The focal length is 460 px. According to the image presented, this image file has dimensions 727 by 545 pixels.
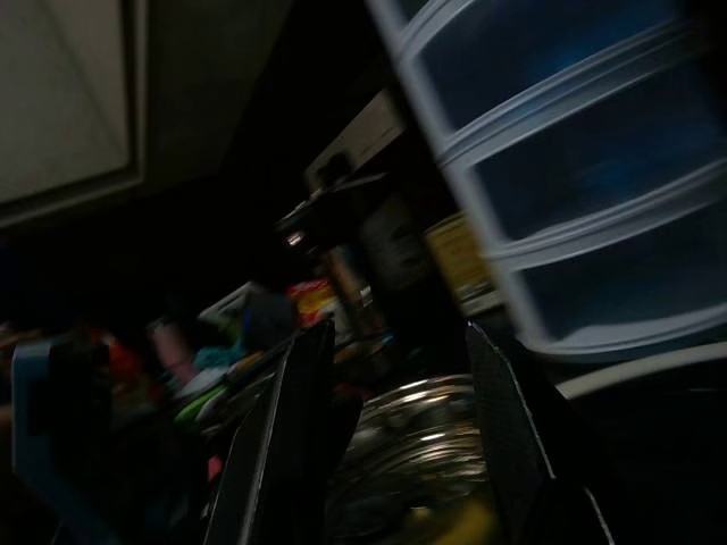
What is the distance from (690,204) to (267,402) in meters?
0.357

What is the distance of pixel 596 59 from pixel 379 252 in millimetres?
375

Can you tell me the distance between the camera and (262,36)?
912mm

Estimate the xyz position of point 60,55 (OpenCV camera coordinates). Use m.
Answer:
(-0.750, -0.517, 1.152)

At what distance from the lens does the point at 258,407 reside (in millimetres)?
78

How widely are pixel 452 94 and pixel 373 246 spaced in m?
0.284

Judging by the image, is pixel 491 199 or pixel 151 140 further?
pixel 151 140

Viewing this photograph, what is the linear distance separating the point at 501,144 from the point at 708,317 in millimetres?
200

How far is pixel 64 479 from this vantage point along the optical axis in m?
0.161

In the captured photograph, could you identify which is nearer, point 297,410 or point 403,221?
point 297,410

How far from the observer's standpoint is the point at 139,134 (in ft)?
3.329

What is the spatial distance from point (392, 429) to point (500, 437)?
0.258m

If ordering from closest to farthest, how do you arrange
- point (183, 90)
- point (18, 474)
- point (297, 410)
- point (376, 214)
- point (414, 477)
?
point (297, 410), point (18, 474), point (414, 477), point (376, 214), point (183, 90)

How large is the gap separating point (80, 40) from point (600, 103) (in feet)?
3.480

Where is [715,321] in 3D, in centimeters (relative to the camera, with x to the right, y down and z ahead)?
(25.6, 4.3, 32.8)

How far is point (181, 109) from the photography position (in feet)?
3.285

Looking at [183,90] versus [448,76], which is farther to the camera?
[183,90]

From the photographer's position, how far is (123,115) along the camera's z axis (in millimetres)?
1003

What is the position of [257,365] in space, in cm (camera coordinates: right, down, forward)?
(-20.0, 19.9, 88.9)

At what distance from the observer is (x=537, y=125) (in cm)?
35.4

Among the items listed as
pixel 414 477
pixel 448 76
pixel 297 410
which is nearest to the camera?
pixel 297 410

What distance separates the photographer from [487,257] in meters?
0.441

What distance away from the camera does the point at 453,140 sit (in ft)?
1.324
